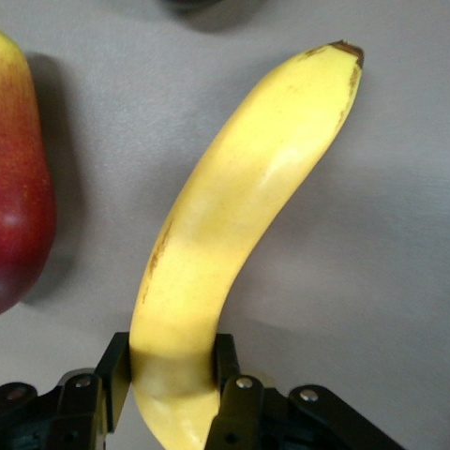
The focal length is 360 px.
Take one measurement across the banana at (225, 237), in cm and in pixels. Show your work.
Physical span ≈ 15.6 cm
Edges: (145, 422), (307, 50)
Apparent span = √((307 - 145)² + (422 - 50)²) = 406 px
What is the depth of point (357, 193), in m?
0.16
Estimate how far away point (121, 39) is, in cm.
16.2
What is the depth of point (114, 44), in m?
0.16
